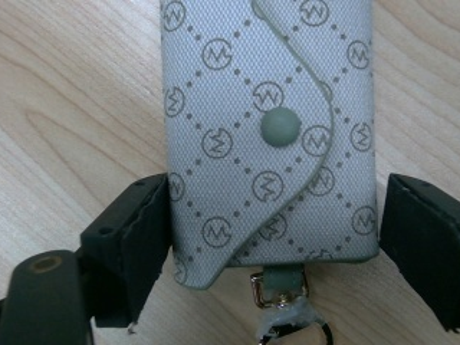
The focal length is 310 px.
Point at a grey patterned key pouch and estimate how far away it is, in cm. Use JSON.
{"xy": [268, 59], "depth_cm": 7.6}
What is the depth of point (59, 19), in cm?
10.8
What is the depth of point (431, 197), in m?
0.074
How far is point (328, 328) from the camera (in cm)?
11.1
